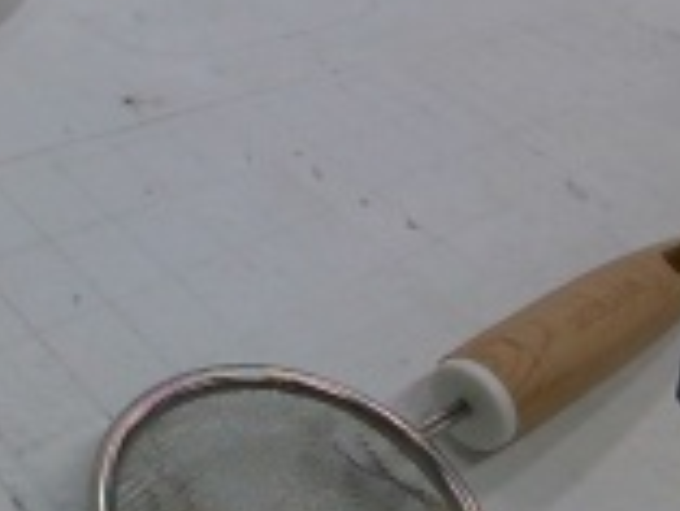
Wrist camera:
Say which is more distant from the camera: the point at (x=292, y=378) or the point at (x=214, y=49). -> point at (x=214, y=49)
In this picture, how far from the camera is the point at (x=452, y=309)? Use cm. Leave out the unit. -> 24.9
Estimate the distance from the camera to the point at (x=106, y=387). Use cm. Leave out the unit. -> 18.9
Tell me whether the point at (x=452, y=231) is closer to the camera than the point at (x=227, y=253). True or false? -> False.
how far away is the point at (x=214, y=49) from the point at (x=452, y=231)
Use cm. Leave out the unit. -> 10.6
